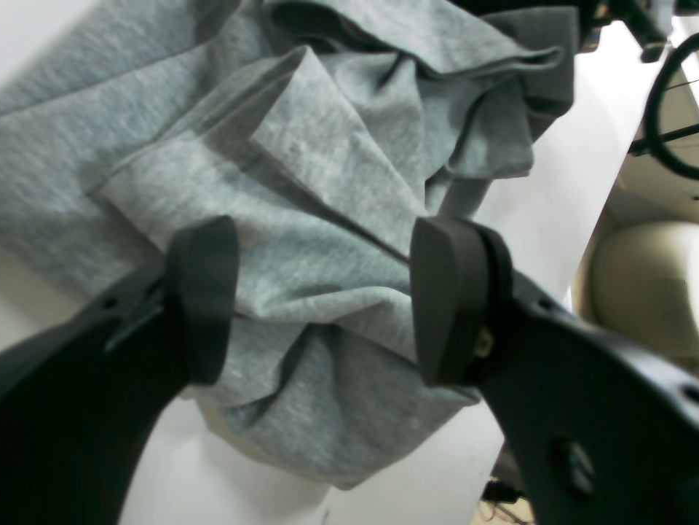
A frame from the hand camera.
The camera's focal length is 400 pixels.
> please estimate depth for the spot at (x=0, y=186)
Approx. 11.7 cm.
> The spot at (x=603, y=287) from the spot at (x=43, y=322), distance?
Approx. 200.9 cm.
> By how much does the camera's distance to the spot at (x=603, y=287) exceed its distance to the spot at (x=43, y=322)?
Approx. 160.8 cm.
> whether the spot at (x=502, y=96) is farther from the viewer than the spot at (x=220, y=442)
Yes.
